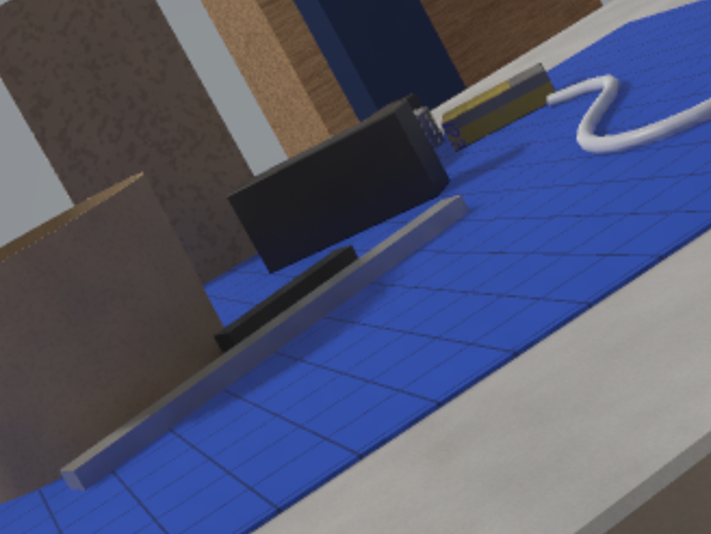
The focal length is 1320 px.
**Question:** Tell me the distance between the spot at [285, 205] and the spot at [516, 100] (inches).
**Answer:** 5.1

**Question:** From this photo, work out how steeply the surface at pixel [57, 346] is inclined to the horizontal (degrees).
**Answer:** 87

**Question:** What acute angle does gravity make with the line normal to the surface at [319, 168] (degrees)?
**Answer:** 90

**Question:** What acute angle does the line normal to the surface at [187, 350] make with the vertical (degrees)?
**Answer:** 87

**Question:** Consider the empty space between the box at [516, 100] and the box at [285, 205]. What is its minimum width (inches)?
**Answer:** 2.7

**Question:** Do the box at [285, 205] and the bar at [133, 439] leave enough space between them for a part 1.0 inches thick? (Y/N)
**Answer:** Y.

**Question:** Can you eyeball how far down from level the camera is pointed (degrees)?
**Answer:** 10

